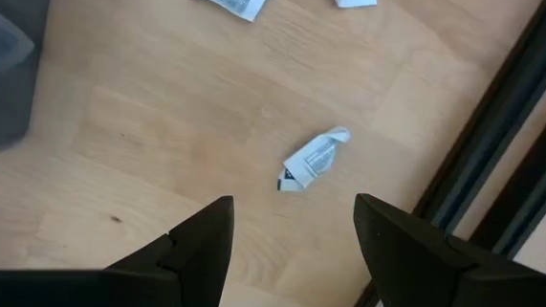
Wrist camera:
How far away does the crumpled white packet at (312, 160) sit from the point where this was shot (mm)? 210
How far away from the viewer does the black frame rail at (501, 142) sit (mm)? 205
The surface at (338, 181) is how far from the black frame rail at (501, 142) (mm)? 107
